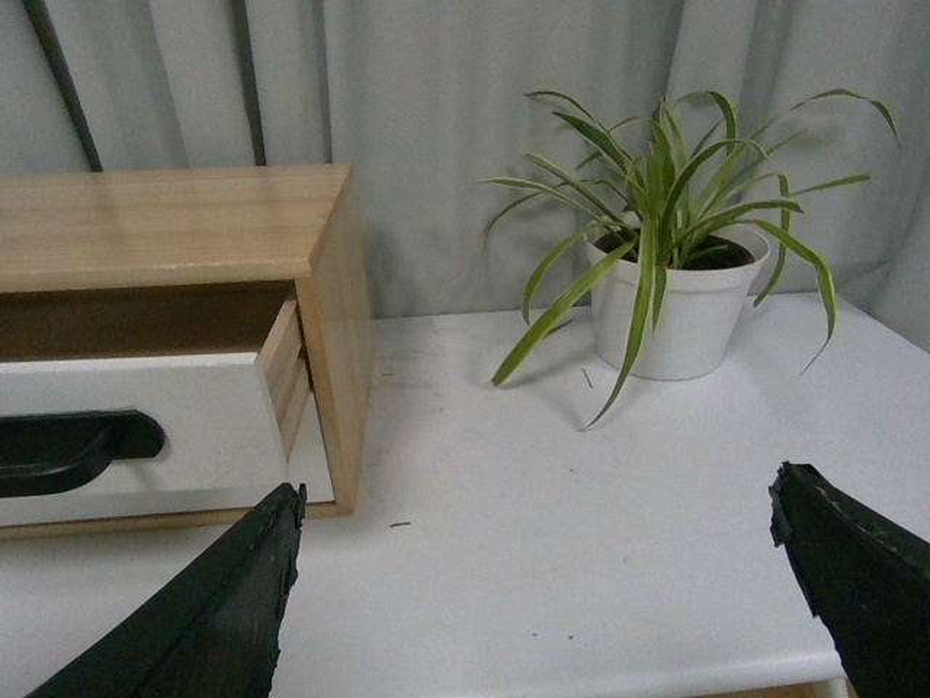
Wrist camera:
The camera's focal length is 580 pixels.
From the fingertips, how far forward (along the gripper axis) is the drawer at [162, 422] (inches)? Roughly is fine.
6
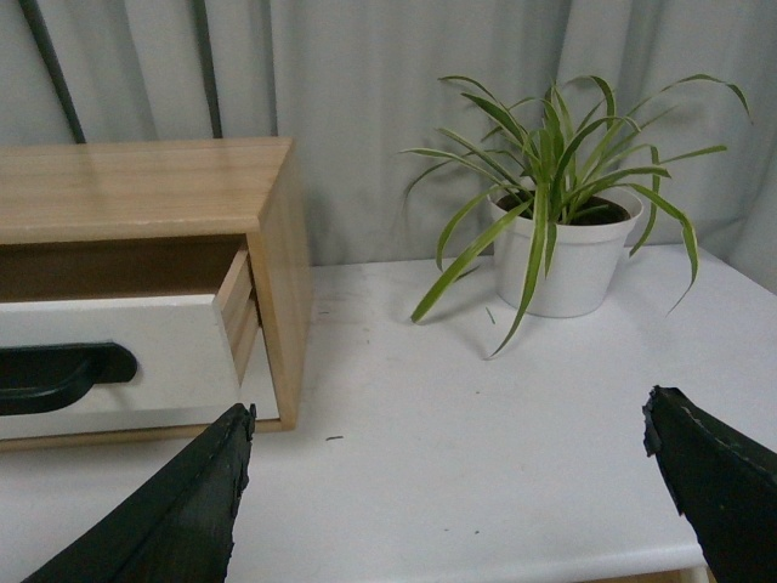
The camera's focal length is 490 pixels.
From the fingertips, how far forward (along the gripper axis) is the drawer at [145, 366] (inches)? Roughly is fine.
6
